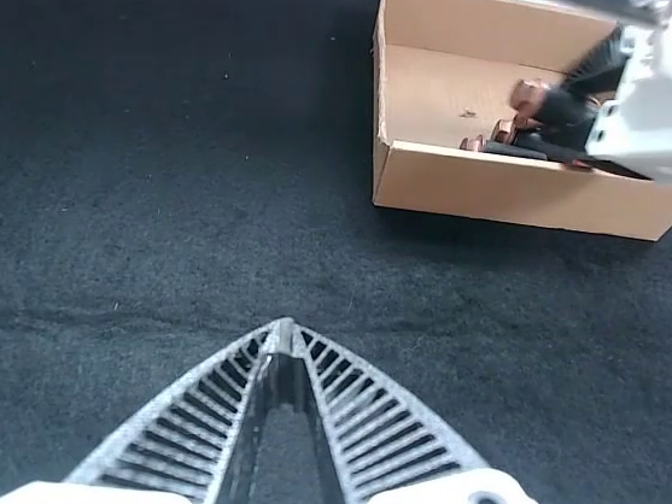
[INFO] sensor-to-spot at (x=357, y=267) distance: 22.1 centimetres.
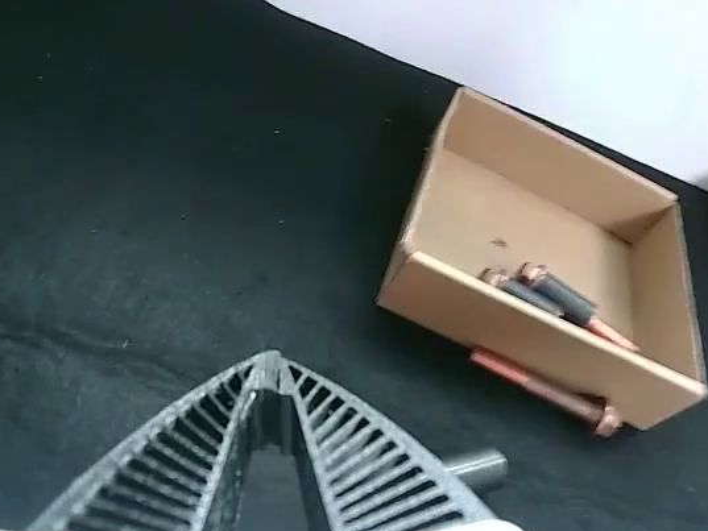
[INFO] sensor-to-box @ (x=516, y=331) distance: 24.9 centimetres.
